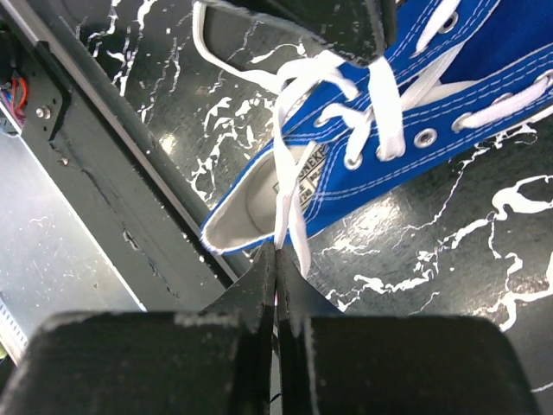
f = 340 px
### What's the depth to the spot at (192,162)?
29.4 cm

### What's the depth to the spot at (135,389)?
3.0 cm

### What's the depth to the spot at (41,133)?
38.1 cm

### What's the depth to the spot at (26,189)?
43.9 cm

